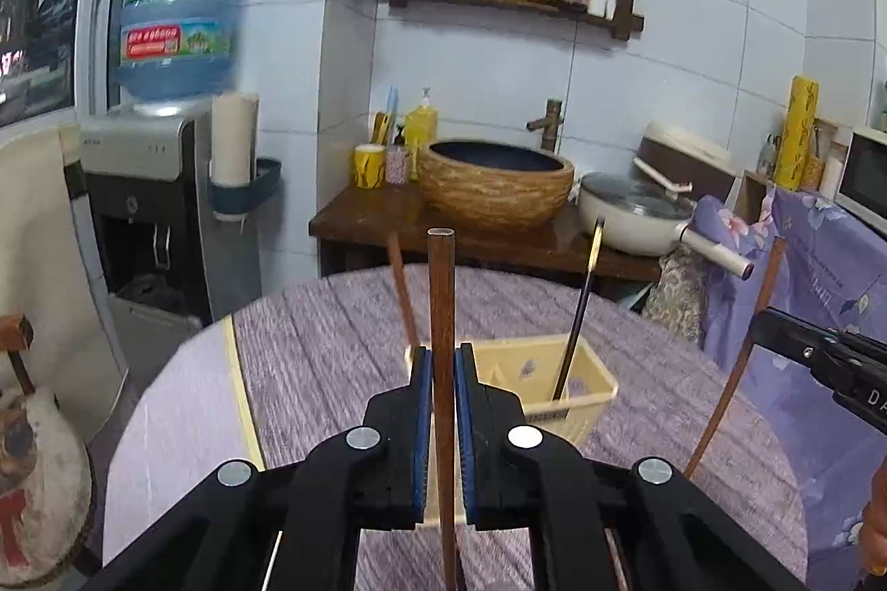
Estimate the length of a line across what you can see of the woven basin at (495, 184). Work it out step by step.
Real size ~ 34.1 cm
Edges: (418, 174), (567, 198)
Size in pixels = sqrt((567 - 418)**2 + (198 - 174)**2) = 151 px
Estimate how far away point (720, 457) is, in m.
0.365
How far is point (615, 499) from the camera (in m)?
0.063
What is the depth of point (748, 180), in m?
1.130
